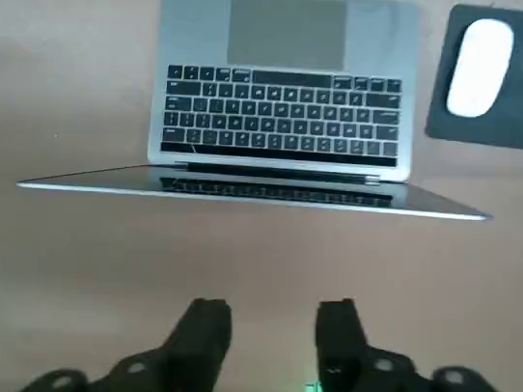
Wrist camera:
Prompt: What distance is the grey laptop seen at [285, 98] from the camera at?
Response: 0.444 meters

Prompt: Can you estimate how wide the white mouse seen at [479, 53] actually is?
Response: 0.065 meters

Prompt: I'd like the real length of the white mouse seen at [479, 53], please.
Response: 0.119 meters

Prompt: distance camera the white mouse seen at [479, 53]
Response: 0.452 meters

